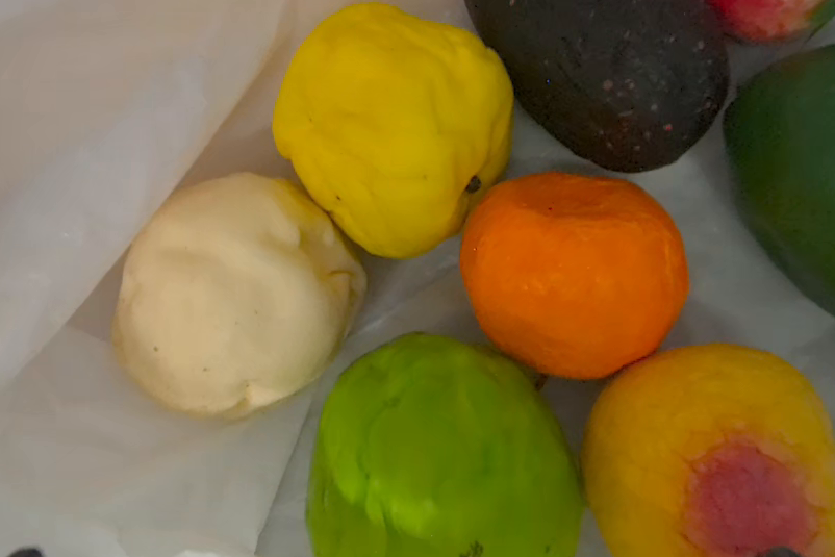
1. If something were placed exactly halfway between the lumpy yellow fruit seen at (391, 123) and the orange seen at (572, 258), would it appear to the left of the lumpy yellow fruit seen at (391, 123)?
no
2. If the orange seen at (572, 258) stays put and the lumpy yellow fruit seen at (391, 123) is nudged so they separate, which way is the lumpy yellow fruit seen at (391, 123) nudged, left or right, as the camera sees it?
left
3. Scanning the photo bottom row first and moving up, which gets encountered earlier, the orange seen at (572, 258) or the lumpy yellow fruit seen at (391, 123)?
the orange
